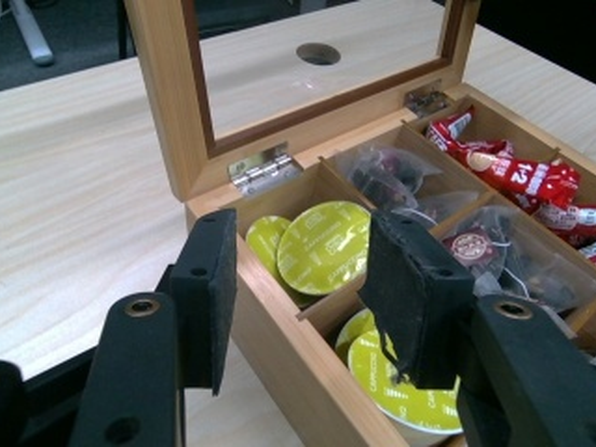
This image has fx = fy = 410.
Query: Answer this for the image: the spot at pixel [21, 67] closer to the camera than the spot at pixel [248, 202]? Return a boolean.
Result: false
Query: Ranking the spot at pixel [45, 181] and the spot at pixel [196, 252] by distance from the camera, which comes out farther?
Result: the spot at pixel [45, 181]
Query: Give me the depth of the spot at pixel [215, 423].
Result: 20.2 cm
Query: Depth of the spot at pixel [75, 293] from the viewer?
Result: 23.4 cm
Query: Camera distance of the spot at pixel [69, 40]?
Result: 153.0 cm
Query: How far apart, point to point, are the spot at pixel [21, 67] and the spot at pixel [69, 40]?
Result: 24.3 cm
